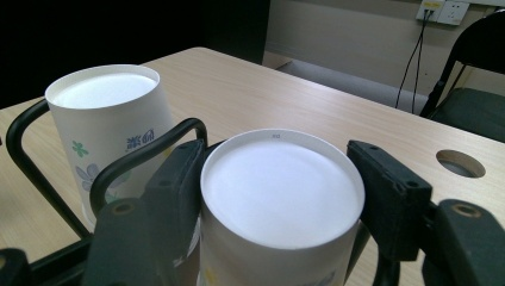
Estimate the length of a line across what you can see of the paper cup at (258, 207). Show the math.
Actual size ≈ 4.5 cm
Opposite edges: (203, 206), (361, 210)
Apparent size = √((361 − 203)² + (210 − 206)²) = 158 px
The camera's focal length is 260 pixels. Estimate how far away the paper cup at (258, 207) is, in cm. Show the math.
Depth = focal length × actual size ÷ apparent size = 260 × 4.5 ÷ 158 = 7.4 cm
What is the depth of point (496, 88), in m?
1.089
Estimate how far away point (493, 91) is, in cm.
109.5
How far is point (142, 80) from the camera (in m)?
0.137
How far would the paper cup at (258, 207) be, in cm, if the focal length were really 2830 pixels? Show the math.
Depth = focal length × actual size ÷ apparent size = 2830 × 4.5 ÷ 158 = 80.6 cm
